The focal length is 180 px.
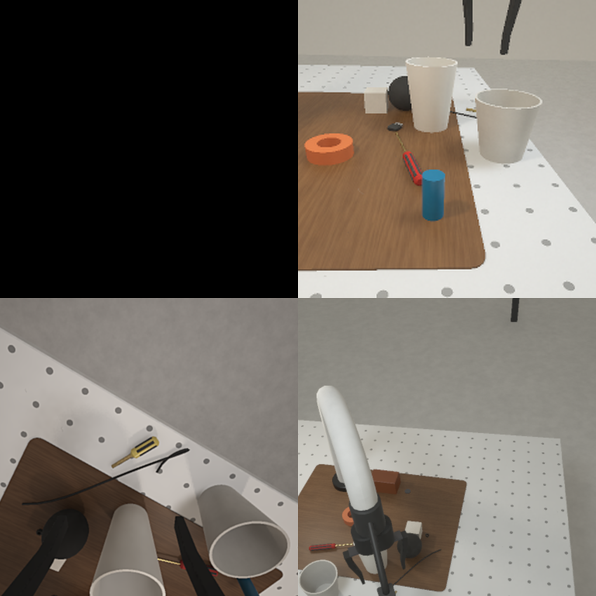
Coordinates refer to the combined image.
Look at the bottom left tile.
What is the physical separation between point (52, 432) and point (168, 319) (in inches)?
29.82

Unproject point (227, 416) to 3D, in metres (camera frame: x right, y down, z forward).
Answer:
(0.389, -0.160, 0.939)

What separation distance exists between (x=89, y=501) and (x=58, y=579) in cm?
20.6

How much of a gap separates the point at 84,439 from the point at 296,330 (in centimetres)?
103.2

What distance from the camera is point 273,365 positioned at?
855 mm

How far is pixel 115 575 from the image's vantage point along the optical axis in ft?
0.841

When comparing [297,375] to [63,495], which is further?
[297,375]

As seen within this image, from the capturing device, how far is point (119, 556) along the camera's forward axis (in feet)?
0.686

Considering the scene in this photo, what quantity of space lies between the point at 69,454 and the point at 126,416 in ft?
0.335

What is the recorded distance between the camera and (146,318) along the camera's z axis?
73.7 centimetres

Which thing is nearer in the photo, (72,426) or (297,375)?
(72,426)

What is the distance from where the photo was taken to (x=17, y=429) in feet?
0.787

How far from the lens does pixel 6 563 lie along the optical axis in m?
0.342

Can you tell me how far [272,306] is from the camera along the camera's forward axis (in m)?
0.758

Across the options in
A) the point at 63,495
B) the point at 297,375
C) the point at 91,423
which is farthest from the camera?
the point at 297,375

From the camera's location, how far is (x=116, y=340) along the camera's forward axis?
760 mm

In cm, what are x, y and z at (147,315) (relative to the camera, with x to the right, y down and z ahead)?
(-0.7, -55.8, 73.3)
